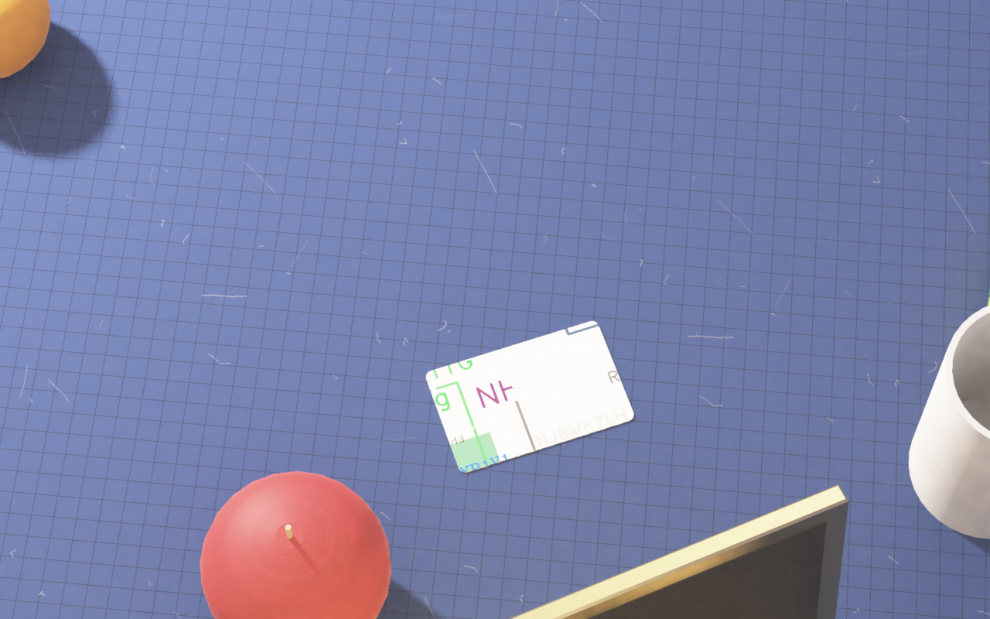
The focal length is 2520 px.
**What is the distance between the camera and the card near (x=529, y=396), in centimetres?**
118.1 cm

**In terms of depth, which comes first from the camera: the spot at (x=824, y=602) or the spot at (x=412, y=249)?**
The spot at (x=824, y=602)

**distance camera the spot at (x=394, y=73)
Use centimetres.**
125.8 cm

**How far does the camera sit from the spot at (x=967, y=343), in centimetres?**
110.7 cm

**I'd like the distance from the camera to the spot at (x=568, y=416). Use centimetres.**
117.6 cm

